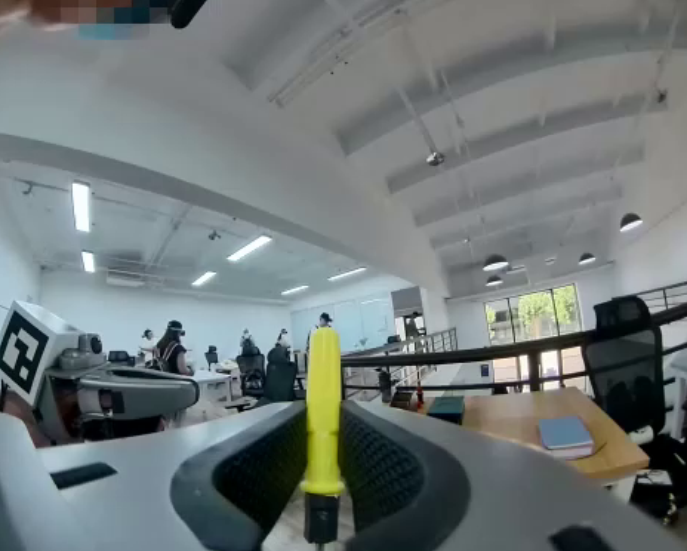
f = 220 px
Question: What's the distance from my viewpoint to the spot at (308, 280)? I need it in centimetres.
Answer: ~641.9 centimetres

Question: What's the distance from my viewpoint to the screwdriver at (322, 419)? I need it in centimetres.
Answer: ~9.6 centimetres

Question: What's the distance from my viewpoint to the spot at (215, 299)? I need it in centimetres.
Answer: ~582.3 centimetres

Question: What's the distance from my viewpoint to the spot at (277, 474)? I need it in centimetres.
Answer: ~6.8 centimetres

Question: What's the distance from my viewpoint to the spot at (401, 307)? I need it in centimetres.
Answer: ~604.5 centimetres

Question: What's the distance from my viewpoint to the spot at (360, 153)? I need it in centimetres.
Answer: ~326.1 centimetres

